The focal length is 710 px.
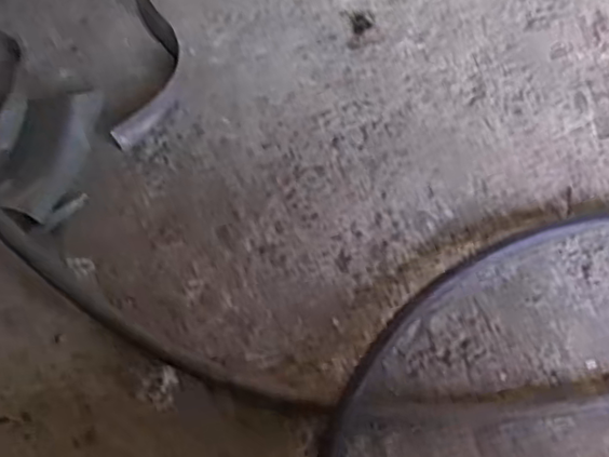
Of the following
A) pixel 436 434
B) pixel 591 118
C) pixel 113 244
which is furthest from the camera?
pixel 591 118

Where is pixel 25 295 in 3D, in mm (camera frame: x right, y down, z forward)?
(-241, 58, 617)

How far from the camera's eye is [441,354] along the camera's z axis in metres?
0.575

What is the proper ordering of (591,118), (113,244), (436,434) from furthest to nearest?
(591,118) > (113,244) > (436,434)

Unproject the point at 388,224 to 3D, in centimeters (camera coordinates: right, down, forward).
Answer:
(7.6, -0.4, 63.9)

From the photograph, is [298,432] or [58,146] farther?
[58,146]

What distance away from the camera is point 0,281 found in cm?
61.9

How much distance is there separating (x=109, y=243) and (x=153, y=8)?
282 millimetres

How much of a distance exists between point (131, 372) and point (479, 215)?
0.331 meters

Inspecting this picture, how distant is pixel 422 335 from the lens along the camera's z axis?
58.3 centimetres

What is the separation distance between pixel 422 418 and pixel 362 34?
406mm

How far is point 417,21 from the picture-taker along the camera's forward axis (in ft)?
2.474

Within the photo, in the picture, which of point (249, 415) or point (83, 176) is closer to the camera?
point (249, 415)

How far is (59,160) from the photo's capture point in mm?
661

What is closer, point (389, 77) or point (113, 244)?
point (113, 244)

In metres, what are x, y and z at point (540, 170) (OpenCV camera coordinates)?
(0.221, -0.055, 0.661)

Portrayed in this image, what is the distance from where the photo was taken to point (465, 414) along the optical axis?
0.551 meters

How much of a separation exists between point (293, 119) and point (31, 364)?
32.5cm

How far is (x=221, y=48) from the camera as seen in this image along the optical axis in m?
0.741

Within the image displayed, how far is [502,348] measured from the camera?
22.78 inches

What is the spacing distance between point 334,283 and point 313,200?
0.085m

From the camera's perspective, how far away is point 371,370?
0.571 meters

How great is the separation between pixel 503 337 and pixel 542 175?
0.553 ft
